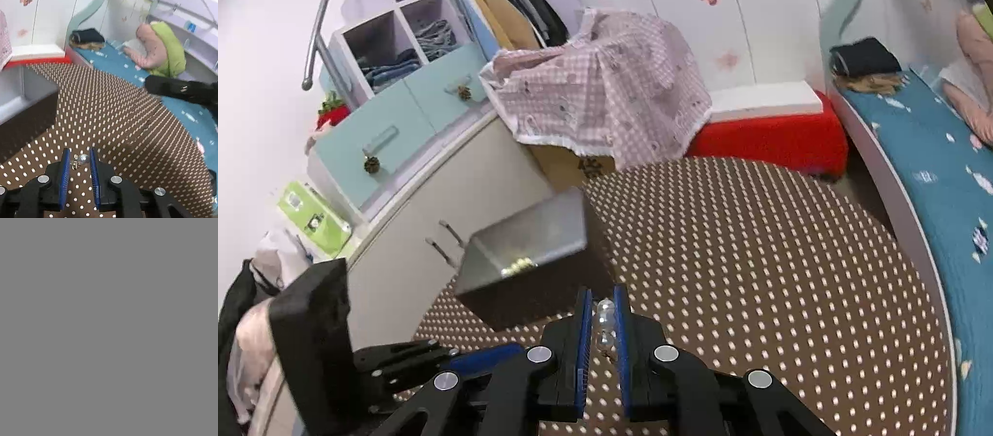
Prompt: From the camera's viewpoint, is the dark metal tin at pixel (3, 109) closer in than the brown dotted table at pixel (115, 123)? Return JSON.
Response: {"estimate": true}

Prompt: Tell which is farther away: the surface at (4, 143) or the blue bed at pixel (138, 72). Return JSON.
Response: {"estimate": "blue bed at pixel (138, 72)"}

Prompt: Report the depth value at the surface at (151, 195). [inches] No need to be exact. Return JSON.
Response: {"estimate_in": 3}

